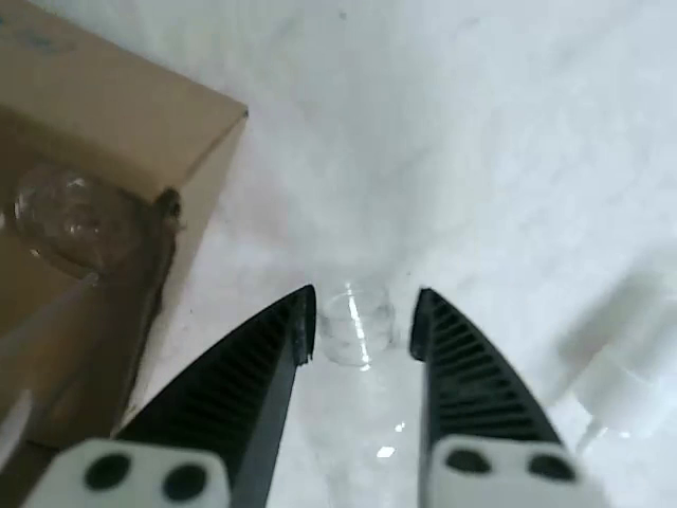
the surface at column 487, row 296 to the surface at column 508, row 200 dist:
31 millimeters
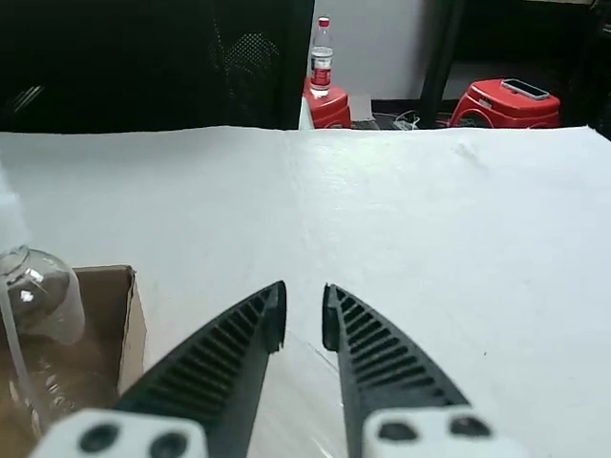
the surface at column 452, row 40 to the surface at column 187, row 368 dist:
2220 millimeters
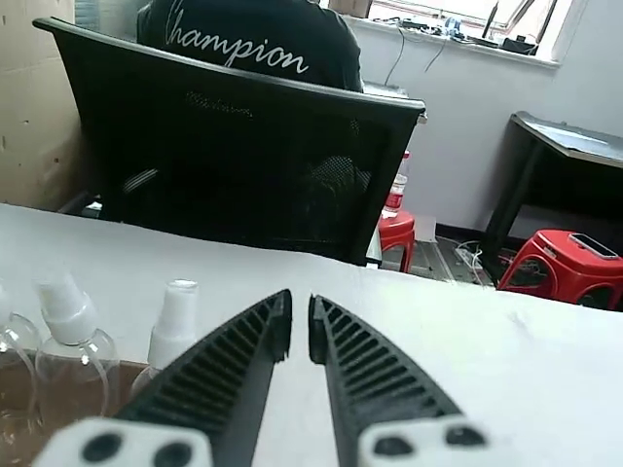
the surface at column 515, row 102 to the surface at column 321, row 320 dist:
2397 millimeters
